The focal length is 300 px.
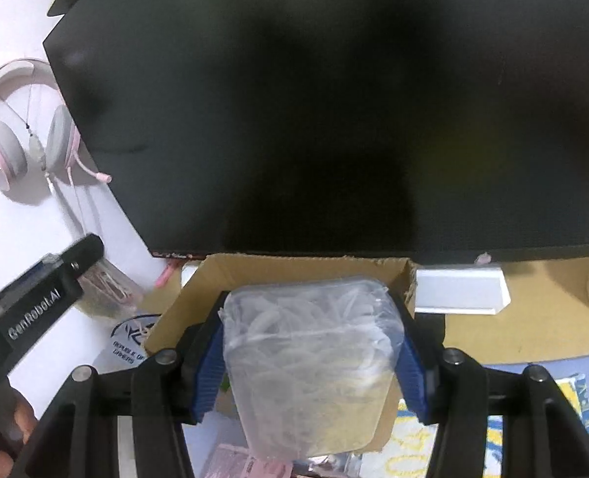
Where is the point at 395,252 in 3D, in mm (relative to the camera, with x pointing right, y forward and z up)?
(96, 278, -13)

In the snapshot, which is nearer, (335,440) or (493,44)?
(335,440)

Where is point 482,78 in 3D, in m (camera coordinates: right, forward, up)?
(0.123, 0.150, 0.104)

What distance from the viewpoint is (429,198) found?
0.228 meters

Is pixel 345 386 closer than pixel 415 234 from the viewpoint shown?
Yes

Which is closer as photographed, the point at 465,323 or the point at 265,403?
the point at 265,403

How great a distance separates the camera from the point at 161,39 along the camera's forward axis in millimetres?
195

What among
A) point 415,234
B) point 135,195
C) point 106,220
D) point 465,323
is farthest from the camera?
point 106,220

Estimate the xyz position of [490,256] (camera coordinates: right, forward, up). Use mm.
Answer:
(186, 245, -19)

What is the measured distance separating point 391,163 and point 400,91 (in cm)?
5.8

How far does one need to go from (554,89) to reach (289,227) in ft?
0.868

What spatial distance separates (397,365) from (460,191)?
177mm

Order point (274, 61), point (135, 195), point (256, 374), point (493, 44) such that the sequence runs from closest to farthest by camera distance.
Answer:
point (256, 374) → point (493, 44) → point (274, 61) → point (135, 195)

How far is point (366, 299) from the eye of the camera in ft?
0.321

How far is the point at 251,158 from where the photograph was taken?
0.838ft

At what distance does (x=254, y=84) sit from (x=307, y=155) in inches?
2.80

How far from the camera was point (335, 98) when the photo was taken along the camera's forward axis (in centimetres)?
19.6

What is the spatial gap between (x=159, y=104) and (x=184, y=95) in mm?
34

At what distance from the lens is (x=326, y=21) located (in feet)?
0.520

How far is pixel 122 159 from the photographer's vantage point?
30.9 centimetres

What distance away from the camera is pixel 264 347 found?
0.086 metres

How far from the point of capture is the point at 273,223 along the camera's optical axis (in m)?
0.302

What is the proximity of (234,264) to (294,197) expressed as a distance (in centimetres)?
12.9
